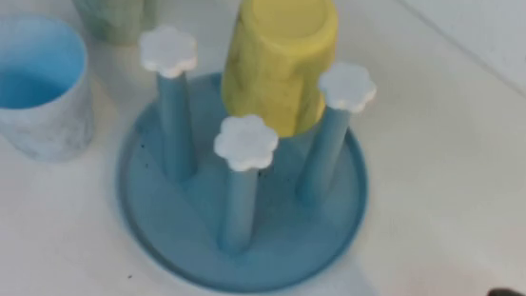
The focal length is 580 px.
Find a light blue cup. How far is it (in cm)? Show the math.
Pixel: (45, 91)
Edges: (47, 18), (47, 160)
Apparent size = 160 - 18 = 142 px
Real size: about 9.9 cm
Distance from the camera = focal length * real size / apparent size = 580 * 9.9 / 142 = 40.4 cm
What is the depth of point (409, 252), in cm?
44.3
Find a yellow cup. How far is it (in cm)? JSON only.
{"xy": [286, 26], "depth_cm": 32.8}
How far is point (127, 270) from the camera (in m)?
0.399
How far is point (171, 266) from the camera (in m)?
0.403
